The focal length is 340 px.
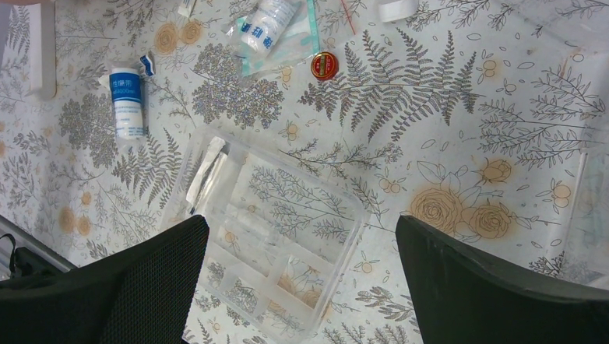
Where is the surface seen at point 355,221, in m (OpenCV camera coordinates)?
(0.047, 0.045, 0.307)

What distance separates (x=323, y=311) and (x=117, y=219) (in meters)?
0.30

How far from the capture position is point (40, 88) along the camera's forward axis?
49.3 centimetres

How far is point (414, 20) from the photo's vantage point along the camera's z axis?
292 mm

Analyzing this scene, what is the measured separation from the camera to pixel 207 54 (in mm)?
386

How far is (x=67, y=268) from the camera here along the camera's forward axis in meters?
0.48

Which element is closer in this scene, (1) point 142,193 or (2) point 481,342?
(2) point 481,342

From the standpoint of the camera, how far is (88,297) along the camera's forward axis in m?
0.07

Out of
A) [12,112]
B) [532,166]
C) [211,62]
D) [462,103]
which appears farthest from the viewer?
[12,112]

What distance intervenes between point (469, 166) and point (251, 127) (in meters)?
0.21

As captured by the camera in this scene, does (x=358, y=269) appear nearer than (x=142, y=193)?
Yes

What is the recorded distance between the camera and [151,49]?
42.5 centimetres

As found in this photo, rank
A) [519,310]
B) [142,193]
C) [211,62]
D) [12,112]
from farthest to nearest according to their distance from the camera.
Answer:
[12,112] → [142,193] → [211,62] → [519,310]

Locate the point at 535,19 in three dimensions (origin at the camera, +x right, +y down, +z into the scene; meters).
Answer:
(0.174, -0.115, 0.255)

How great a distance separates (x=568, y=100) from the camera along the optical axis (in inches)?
9.61

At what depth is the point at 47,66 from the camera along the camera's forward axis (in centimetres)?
50.2

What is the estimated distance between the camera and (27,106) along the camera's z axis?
541 millimetres

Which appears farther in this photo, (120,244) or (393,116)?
(120,244)

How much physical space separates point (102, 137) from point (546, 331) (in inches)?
20.42

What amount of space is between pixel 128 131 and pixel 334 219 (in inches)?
10.62

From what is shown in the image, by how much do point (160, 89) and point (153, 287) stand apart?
14.58 inches

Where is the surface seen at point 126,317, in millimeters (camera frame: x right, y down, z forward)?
(-45, 36, 83)

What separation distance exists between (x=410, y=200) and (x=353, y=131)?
8.1 centimetres
